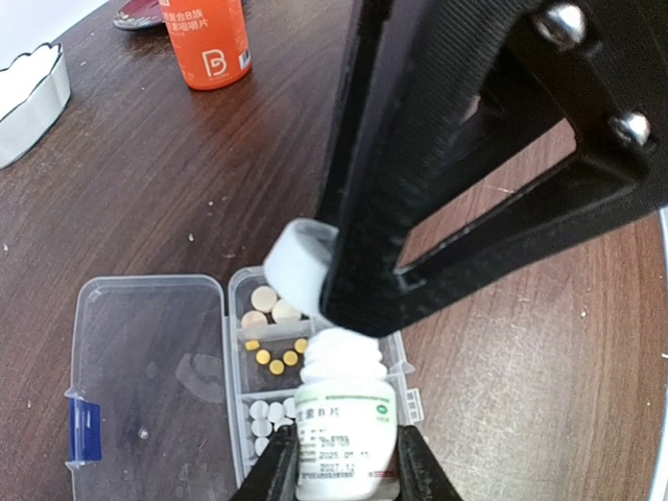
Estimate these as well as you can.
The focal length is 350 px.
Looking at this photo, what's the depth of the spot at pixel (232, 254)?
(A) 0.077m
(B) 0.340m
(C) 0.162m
C
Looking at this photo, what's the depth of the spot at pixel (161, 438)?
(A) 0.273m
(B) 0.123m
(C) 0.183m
B
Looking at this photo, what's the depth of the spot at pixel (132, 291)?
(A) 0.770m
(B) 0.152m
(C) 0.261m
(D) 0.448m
B
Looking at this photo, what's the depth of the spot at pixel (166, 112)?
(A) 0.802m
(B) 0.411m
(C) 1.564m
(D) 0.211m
D
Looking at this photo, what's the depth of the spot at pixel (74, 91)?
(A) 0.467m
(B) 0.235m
B
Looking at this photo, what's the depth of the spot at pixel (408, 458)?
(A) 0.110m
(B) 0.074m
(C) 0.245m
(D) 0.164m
B
